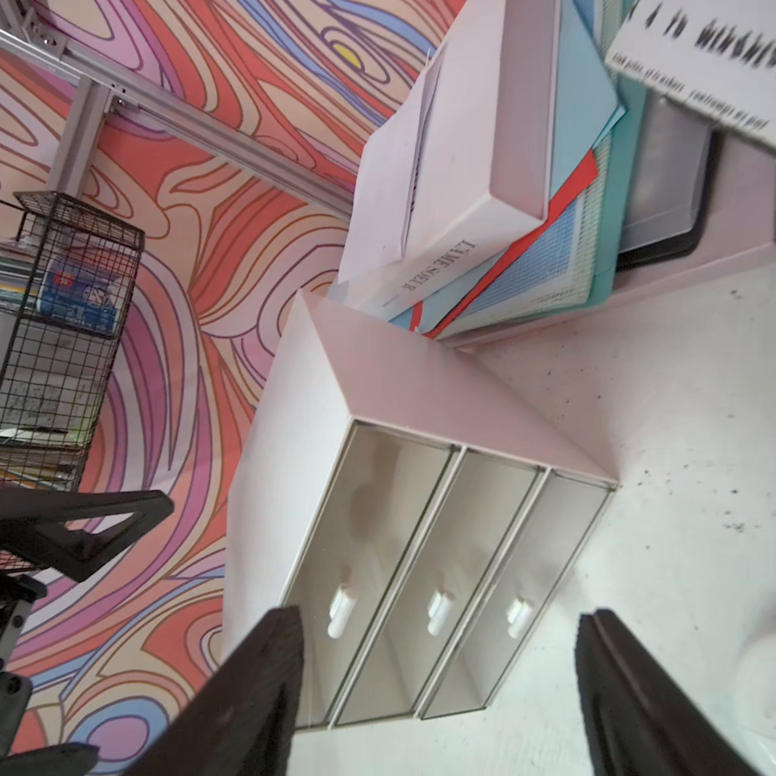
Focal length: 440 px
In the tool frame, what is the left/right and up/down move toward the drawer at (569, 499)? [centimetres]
Right 5.7 centimeters and down 5.1 centimeters
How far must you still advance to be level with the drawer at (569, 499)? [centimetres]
10.3 centimeters
